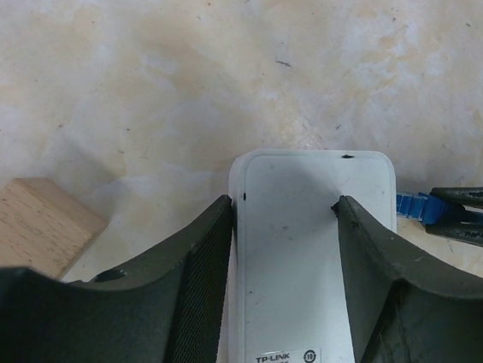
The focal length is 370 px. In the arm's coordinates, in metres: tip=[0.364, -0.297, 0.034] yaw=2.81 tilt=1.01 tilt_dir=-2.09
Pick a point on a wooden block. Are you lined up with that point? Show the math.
Wooden block: at (34, 229)
Going straight down, the gripper lands at: (286, 205)
Gap right in the image ≈ -0.084 m
Gap up in the image ≈ -0.008 m
Image right, in the arm's axes = (cos(yaw), sin(yaw)) = (cos(2.81), sin(2.81)) = (-0.946, 0.326)
Image up, in the arm's axes = (-sin(yaw), cos(yaw)) = (-0.326, -0.946)
Move = gap right × image right + gap up × image up = -0.084 × (-0.946, 0.326) + (-0.008) × (-0.326, -0.946) = (0.082, -0.020) m
New position = tip + move = (0.364, -0.297) + (0.082, -0.020) = (0.446, -0.317) m
Distance to move = √(0.082² + (-0.020)²) = 0.084 m
Lined up (within 0.02 m)? 0.084 ≥ 0.02, so no
